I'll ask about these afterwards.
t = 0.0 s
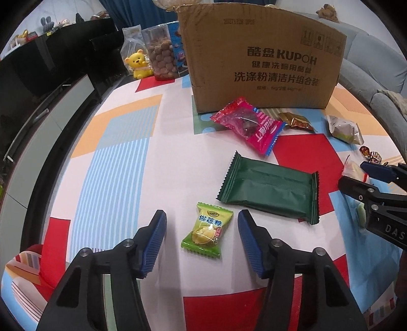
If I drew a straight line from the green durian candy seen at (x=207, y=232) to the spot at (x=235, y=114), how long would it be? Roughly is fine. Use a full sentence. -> The actual distance between the green durian candy seen at (x=207, y=232) and the spot at (x=235, y=114) is close to 13 cm.
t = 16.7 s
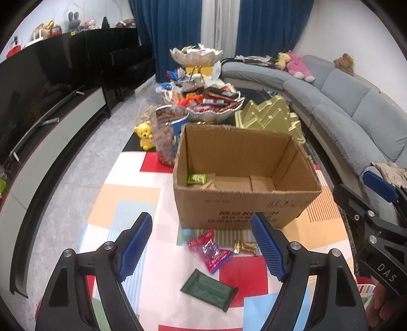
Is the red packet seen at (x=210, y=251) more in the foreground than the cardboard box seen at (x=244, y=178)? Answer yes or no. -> Yes.
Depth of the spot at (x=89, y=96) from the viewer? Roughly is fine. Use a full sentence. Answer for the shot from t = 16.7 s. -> The camera is separated from the spot at (x=89, y=96) by 105 cm.
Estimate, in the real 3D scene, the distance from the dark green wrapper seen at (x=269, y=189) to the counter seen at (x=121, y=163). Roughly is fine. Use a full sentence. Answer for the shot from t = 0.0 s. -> Measured in 3D, the distance from the dark green wrapper seen at (x=269, y=189) to the counter seen at (x=121, y=163) is 17 cm.
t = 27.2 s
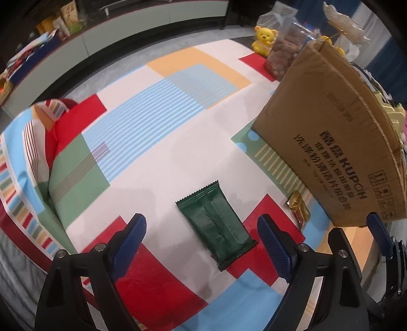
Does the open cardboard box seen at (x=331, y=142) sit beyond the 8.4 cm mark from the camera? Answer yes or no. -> Yes.
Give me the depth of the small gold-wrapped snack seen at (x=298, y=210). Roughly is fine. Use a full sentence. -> By my estimate, the small gold-wrapped snack seen at (x=298, y=210) is 17 cm from the camera.
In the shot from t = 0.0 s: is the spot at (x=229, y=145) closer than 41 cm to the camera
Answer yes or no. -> Yes.
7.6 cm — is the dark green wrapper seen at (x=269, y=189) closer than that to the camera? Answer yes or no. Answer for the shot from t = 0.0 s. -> No.
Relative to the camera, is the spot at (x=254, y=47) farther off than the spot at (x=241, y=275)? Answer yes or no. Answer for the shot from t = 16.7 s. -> Yes.
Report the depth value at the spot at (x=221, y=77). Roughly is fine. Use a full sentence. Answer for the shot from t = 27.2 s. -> By my estimate, the spot at (x=221, y=77) is 25 cm from the camera.
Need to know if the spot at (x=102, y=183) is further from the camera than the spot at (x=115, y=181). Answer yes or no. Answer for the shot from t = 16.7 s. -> Yes.
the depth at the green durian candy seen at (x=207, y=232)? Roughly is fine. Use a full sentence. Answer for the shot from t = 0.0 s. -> In camera coordinates, the green durian candy seen at (x=207, y=232) has a depth of 11 cm.
